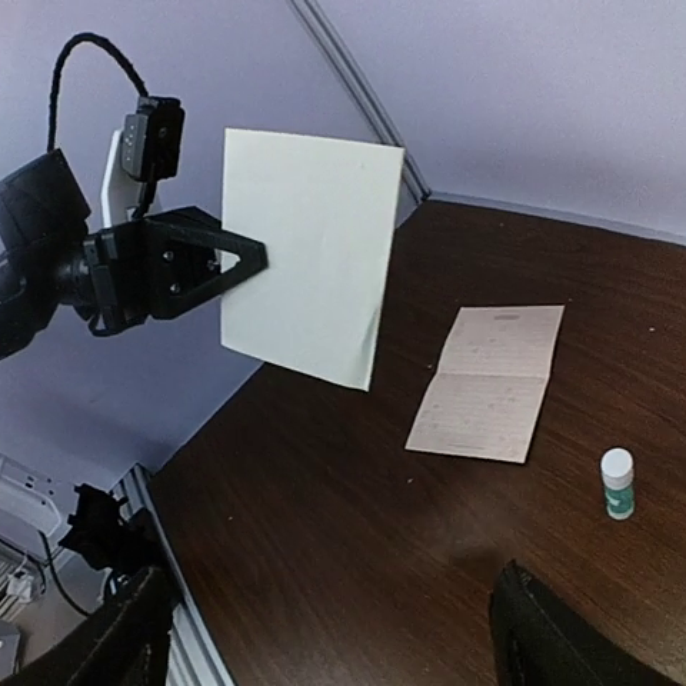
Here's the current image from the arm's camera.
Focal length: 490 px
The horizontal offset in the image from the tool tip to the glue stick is 0.206 m right.
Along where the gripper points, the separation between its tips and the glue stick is 0.172 m.
